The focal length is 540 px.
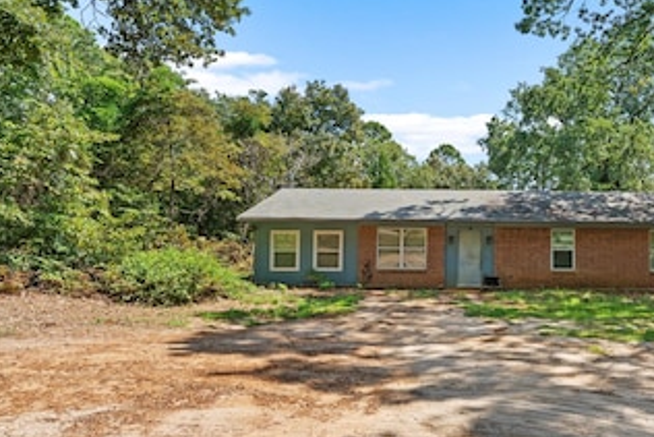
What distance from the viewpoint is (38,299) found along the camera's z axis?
13170mm

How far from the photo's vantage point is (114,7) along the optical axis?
1082cm

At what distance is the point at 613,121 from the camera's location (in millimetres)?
21052

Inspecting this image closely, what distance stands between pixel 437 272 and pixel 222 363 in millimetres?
11539

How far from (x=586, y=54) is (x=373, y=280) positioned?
10114 millimetres

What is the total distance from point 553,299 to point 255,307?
773cm

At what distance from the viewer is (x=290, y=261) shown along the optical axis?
18628 millimetres

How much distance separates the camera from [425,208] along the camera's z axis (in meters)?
18.4

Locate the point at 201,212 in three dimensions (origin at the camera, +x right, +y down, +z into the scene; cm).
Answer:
(-523, -25, 2639)

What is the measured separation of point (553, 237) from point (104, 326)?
1296cm

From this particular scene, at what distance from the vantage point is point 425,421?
15.0 feet

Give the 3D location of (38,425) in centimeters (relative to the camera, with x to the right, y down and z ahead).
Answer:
(-218, 165, 490)

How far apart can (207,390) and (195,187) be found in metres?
20.1

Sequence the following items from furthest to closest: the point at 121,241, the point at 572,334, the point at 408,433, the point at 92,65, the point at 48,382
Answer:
the point at 92,65
the point at 121,241
the point at 572,334
the point at 48,382
the point at 408,433

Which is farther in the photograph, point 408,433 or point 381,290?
point 381,290

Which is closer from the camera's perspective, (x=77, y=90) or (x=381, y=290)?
(x=381, y=290)

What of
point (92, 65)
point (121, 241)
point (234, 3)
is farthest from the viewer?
point (92, 65)

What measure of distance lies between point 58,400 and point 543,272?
14610 mm

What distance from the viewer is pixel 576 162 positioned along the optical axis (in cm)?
2742

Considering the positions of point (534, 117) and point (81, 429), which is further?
point (534, 117)

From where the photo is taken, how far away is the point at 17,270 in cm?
1518

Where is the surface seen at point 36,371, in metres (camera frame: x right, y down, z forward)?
(-3.06, 1.70, 6.84)

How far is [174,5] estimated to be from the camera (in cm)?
1036
